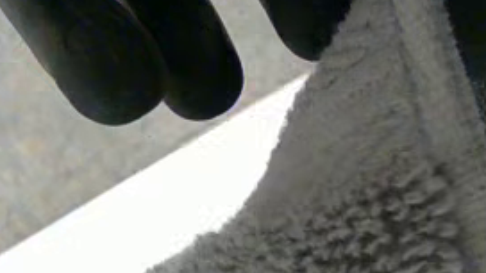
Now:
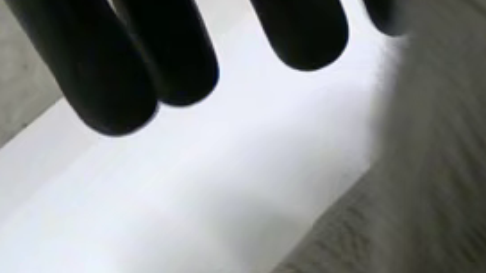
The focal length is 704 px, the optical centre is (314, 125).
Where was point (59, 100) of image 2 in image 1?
[165, 158]
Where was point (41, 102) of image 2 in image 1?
[151, 156]
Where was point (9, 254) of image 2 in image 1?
out of view
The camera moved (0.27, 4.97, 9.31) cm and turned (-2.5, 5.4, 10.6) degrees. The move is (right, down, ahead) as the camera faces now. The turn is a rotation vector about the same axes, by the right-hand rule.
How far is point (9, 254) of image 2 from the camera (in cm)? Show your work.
Match in image 1: out of view, so can't triangulate
Depth ≈ 37.5 cm
